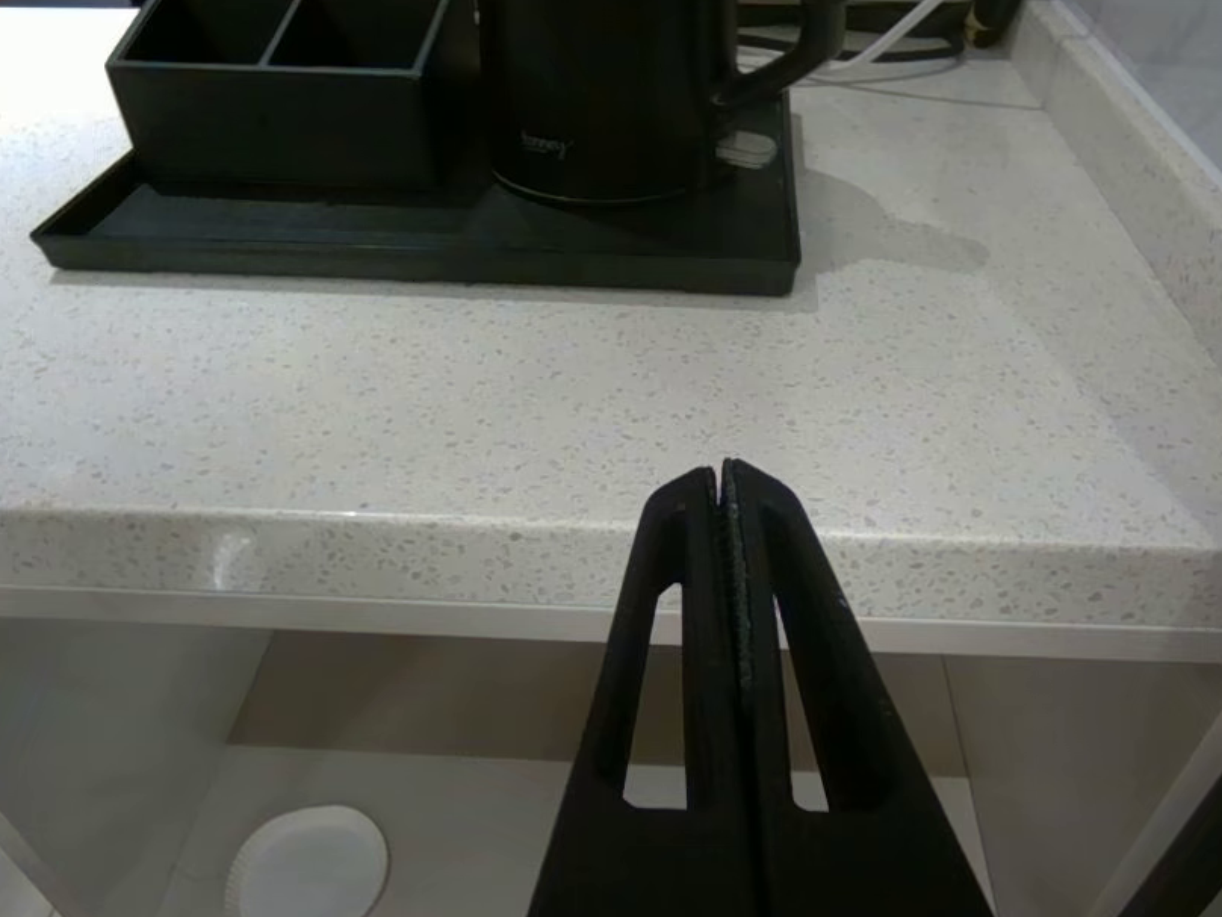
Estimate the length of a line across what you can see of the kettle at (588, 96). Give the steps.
Physical size ≈ 14.5 cm
Edges: (481, 96), (776, 96)
Size in the image = 776 − 481 = 295 px
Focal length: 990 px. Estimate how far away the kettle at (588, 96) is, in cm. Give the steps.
Distance = focal length × physical size / size in the image = 990 × 14.5 / 295 = 48.7 cm
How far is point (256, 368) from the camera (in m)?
0.40
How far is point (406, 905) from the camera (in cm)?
64.5
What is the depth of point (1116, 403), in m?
0.38
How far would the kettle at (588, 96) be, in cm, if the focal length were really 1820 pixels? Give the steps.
Distance = focal length × physical size / size in the image = 1820 × 14.5 / 295 = 89.5 cm
